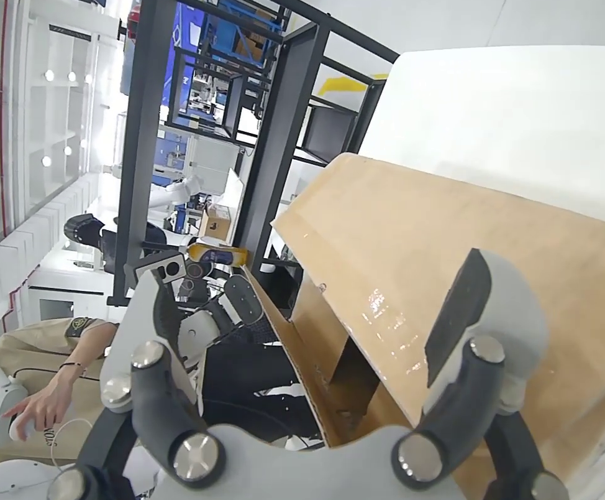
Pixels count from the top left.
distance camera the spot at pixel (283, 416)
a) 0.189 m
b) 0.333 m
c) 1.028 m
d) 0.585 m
c
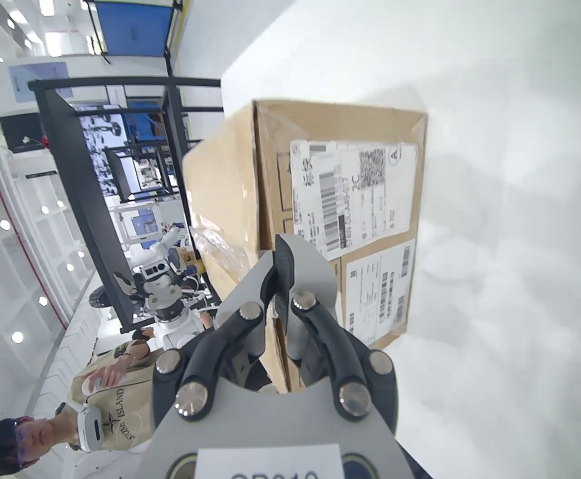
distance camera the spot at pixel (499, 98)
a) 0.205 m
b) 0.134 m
b
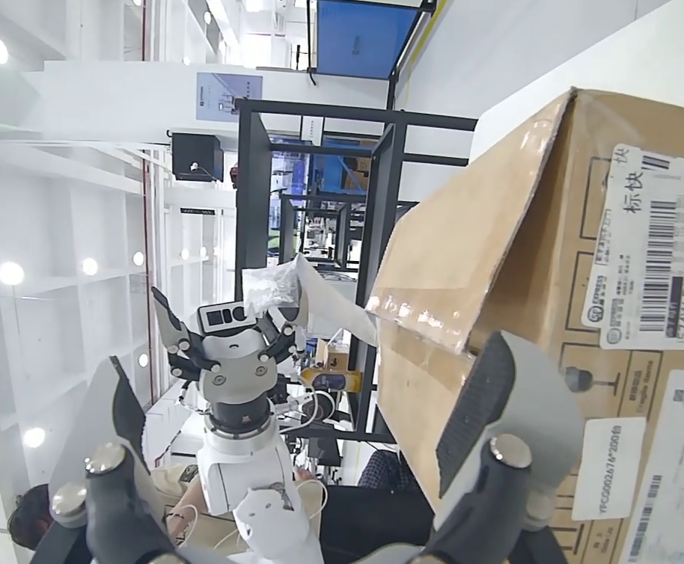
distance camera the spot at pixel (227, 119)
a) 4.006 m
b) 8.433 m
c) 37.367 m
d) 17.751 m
a
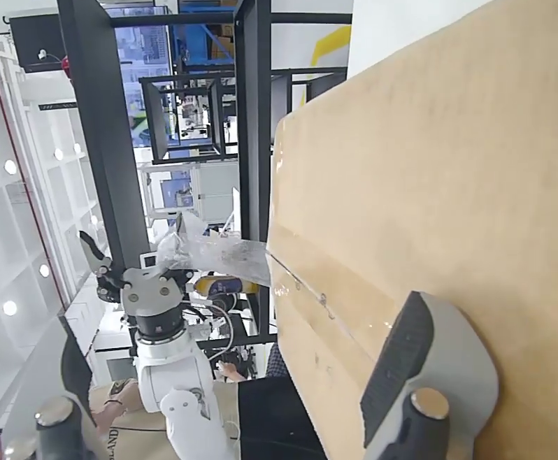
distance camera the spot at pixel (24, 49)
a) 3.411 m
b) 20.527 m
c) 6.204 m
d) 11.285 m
a
